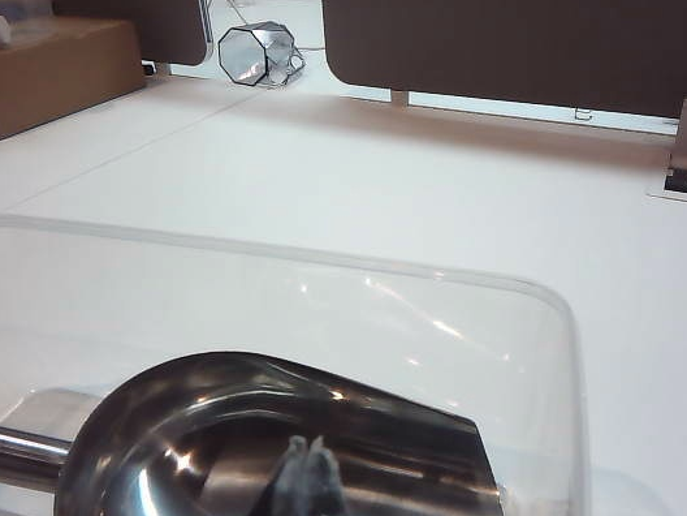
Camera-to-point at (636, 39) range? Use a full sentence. The camera is separated from the point at (636, 39) by 55.7 cm.
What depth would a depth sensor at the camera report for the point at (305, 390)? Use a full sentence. Measured from the camera, the point at (305, 390) is 25.0 cm away.
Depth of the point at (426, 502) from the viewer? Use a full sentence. The point at (426, 502) is at a depth of 22.5 cm.
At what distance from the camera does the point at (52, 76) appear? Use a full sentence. The camera's distance to the point at (52, 76) comes out to 73.6 cm.
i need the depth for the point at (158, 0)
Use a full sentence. In this image, the depth of the point at (158, 0) is roughly 82.0 cm.
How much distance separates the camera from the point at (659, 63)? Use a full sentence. Seen from the camera, the point at (659, 63) lies at a depth of 55.8 cm.
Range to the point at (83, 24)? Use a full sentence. The point at (83, 24) is at a depth of 81.1 cm.
